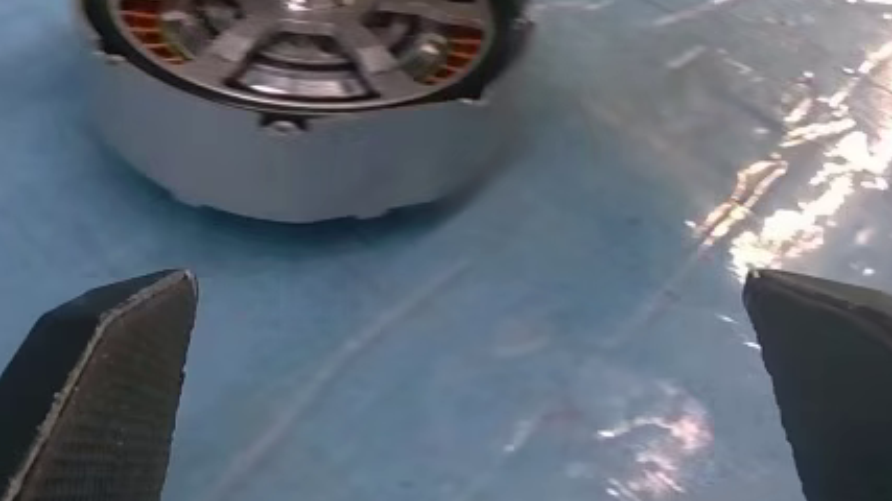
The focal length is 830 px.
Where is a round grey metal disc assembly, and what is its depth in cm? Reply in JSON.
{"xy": [280, 78], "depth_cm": 14.6}
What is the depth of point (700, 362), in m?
0.151
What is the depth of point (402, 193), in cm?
15.3
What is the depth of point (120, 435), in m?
0.078
